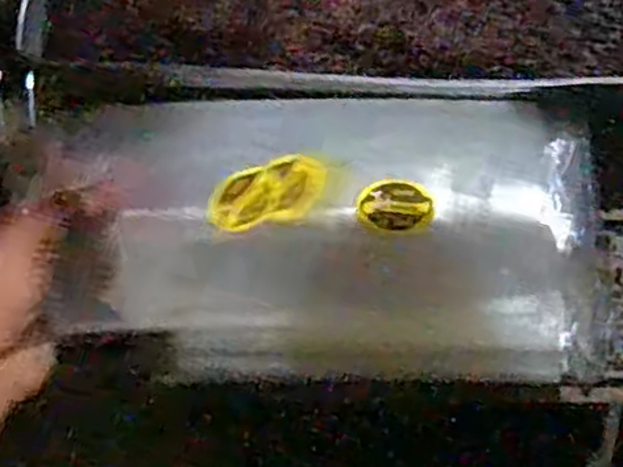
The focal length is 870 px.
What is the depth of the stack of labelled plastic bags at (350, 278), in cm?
46.2
